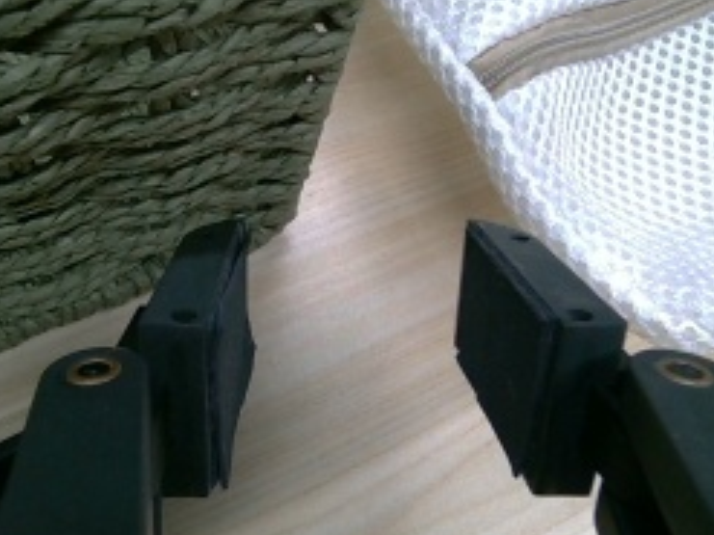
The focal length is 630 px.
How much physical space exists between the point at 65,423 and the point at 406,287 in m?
0.108

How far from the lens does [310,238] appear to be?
0.532 feet

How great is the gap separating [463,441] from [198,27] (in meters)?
0.107

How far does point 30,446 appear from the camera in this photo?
6.1 centimetres

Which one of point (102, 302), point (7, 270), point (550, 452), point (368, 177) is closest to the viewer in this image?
point (550, 452)

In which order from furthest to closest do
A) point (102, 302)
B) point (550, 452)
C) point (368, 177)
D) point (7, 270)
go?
point (368, 177), point (102, 302), point (7, 270), point (550, 452)

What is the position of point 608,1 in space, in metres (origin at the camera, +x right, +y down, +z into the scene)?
(0.075, -0.080, 0.192)

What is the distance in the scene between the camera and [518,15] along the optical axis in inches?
6.92

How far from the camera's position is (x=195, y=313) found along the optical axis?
8.0cm

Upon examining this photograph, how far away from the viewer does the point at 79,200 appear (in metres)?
0.107

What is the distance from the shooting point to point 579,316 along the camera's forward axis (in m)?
0.083

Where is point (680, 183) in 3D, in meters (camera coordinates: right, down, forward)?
(0.095, -0.025, 0.191)

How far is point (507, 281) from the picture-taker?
9.2 cm

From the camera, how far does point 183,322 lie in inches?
3.14

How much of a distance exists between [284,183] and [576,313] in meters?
0.075

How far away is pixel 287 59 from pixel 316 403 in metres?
0.077

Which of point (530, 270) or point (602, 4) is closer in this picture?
point (530, 270)

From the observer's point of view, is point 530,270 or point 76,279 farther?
point 76,279

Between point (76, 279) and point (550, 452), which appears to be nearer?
point (550, 452)

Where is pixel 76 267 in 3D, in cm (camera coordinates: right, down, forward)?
(-5.7, 0.0, 12.4)

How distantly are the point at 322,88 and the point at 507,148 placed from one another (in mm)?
64

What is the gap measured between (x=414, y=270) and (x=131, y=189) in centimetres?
8.0

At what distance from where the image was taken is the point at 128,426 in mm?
64
